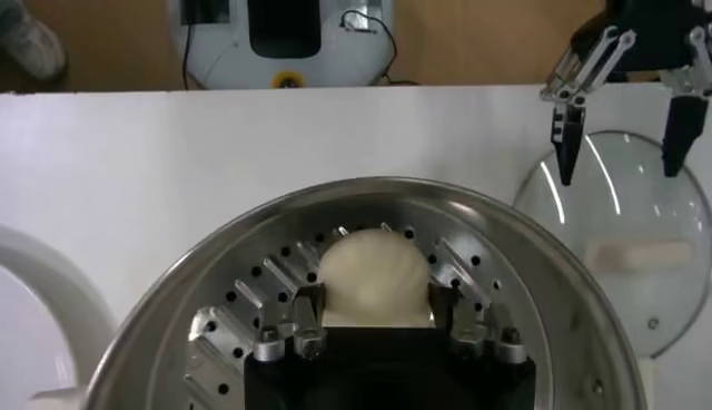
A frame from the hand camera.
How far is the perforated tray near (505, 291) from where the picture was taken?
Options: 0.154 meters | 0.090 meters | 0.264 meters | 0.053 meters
0.264 meters
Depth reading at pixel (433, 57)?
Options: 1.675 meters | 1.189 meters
1.189 meters
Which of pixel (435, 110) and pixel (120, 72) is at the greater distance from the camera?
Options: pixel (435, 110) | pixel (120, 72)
pixel (120, 72)
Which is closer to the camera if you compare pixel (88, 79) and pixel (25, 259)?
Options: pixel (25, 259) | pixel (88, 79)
pixel (25, 259)
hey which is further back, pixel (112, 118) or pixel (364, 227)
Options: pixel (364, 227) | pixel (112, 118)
pixel (112, 118)
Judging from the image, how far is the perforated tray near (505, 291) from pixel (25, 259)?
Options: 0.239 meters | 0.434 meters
0.434 meters
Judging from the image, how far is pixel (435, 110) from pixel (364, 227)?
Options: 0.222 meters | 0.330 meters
0.222 meters
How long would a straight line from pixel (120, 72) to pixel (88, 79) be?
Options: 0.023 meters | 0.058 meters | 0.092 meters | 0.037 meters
0.092 meters
